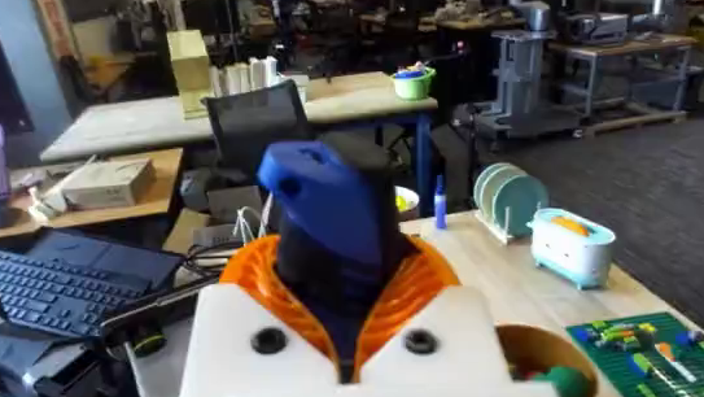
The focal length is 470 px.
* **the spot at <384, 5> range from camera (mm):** 5059
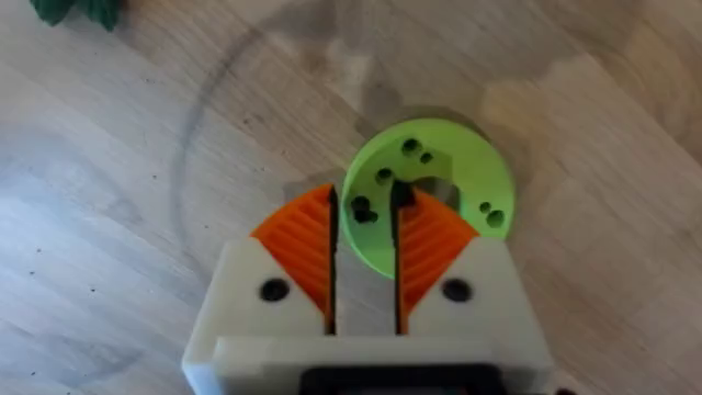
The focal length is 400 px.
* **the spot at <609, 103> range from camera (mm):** 213
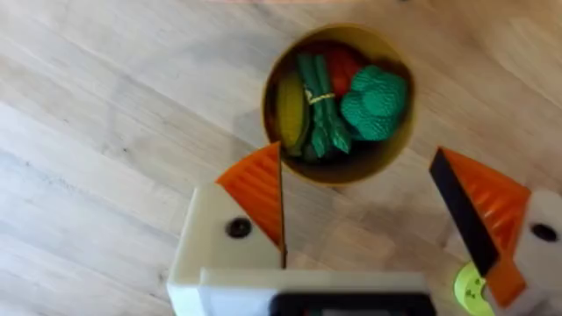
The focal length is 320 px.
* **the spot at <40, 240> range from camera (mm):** 377
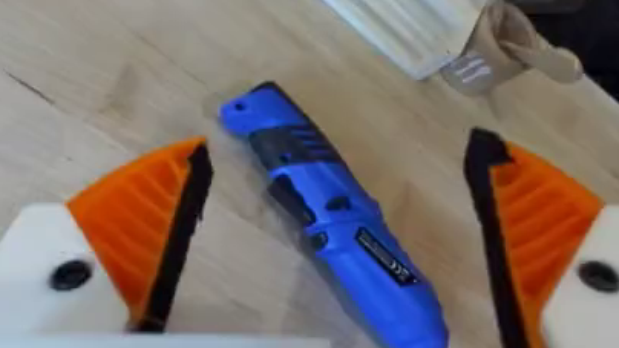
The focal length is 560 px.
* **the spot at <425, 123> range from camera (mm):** 451
